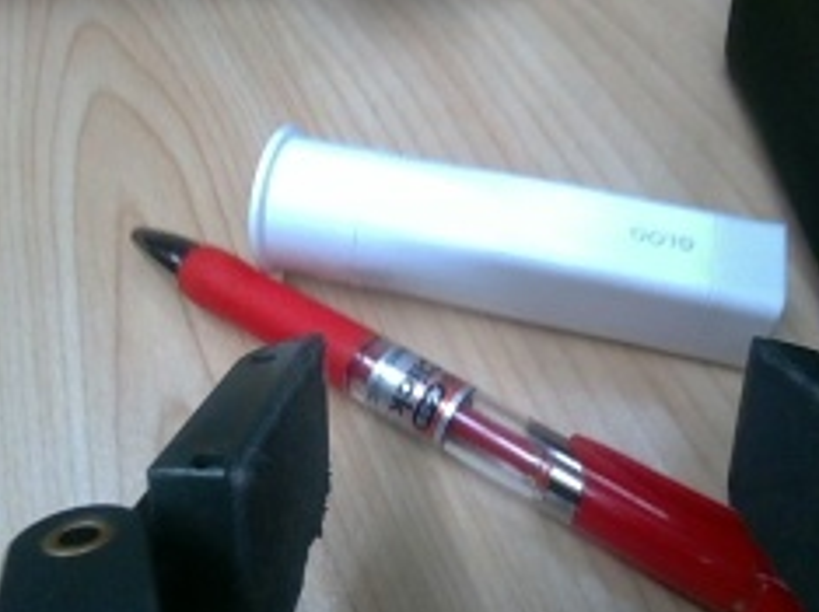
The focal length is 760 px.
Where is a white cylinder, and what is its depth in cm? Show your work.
Position in the image: (635, 271)
Edge pixels: (252, 194), (780, 299)
Size in pixels = sqrt((780 - 252)^2 + (299 - 194)^2) = 538 px
Actual size ≈ 8.9 cm
Distance from the camera = focal length * actual size / size in pixels = 760 * 8.9 / 538 = 12.6 cm
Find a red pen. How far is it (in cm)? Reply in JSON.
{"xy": [656, 522], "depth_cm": 11.2}
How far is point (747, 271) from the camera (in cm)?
12.3
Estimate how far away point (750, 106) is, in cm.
16.9
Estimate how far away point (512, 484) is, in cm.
12.1
